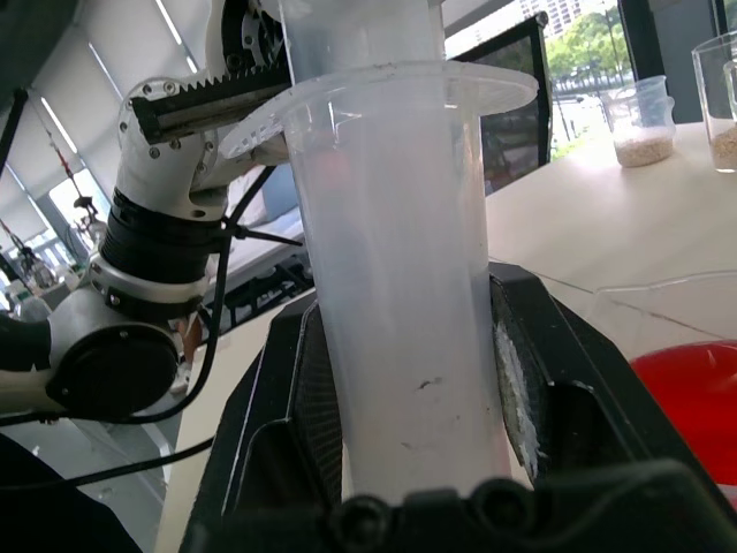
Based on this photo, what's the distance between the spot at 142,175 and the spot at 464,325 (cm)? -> roughly 20 cm
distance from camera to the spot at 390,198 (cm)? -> roughly 7 cm
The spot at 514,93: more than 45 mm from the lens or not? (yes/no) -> yes
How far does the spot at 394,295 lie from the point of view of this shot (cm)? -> roughly 7 cm
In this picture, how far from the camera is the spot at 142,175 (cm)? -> roughly 22 cm
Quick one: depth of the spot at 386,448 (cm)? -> roughly 8 cm
